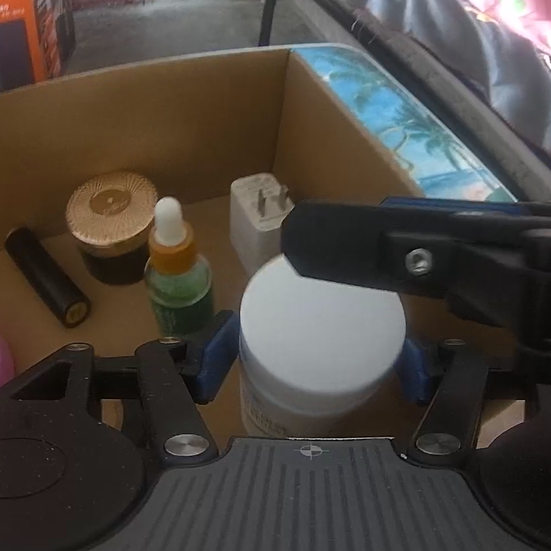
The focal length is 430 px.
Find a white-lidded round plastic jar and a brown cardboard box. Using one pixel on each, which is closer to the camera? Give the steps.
White-lidded round plastic jar: pixel (319, 345), depth ≈ 10.5 cm
Brown cardboard box: pixel (0, 182), depth ≈ 19.9 cm
Depths: 10.5 < 19.9
Answer: white-lidded round plastic jar
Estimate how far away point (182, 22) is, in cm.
151.8
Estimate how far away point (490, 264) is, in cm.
5.8
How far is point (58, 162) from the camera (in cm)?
21.2
